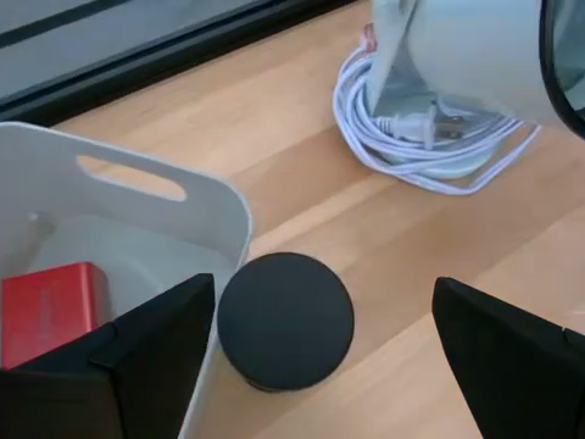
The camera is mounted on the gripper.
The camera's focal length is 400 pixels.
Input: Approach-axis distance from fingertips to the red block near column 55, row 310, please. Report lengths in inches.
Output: About 2.9 inches.
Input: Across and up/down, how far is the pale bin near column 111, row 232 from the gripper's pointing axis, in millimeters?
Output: 117 millimeters to the left and 32 millimeters down.
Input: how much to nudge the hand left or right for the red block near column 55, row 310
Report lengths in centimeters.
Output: 12.6 centimeters to the left.
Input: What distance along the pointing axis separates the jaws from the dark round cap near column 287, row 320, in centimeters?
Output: About 1.7 centimeters.
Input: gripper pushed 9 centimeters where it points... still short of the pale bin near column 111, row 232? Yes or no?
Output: Yes.
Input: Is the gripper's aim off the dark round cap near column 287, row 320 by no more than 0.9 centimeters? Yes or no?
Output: No.
